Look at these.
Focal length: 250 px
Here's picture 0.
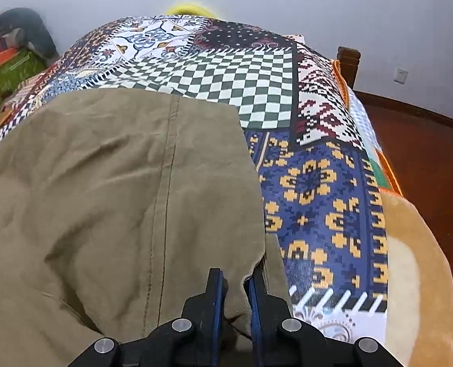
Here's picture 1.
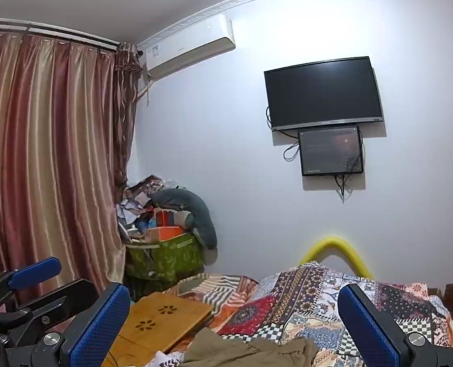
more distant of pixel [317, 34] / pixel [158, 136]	pixel [158, 136]
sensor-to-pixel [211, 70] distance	188.0 cm
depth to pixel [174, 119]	207.9 cm
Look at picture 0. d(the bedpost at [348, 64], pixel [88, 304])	81.8 cm
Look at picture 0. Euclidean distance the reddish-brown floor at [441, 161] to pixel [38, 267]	163.7 cm
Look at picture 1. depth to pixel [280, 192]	167.3 cm
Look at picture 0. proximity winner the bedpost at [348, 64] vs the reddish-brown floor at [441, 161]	the bedpost
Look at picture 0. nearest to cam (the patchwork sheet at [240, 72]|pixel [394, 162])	the patchwork sheet at [240, 72]
